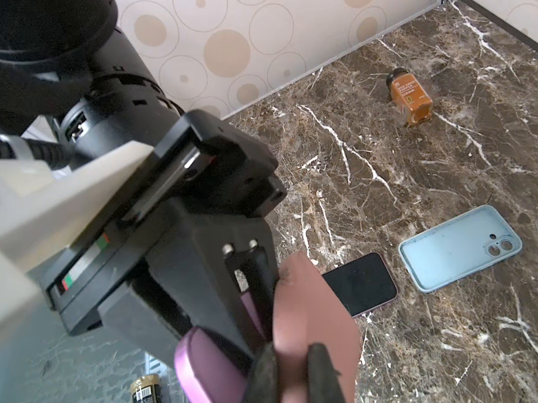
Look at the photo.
How long do you think the light blue case located at 456,248 is, in cm? Reply in plain English. It's about 15.3 centimeters long.
I'm wondering how far the orange bottle located at 408,94 is from the phone located at 361,281. Use cm. Reply in plain English. ~32.2 centimeters
